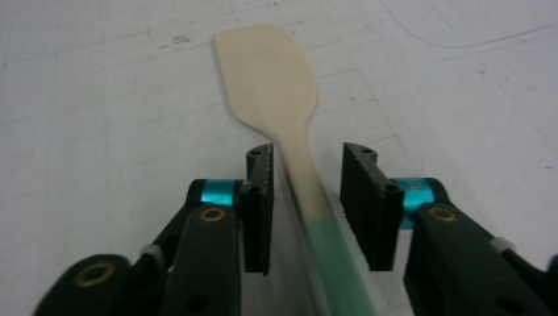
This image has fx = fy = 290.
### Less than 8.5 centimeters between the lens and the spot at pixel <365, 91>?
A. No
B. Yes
A.

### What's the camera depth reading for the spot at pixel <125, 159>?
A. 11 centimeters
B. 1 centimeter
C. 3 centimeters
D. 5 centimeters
A.

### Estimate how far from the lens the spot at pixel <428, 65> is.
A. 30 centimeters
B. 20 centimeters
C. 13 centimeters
C.

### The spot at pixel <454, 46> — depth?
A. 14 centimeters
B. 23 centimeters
A.

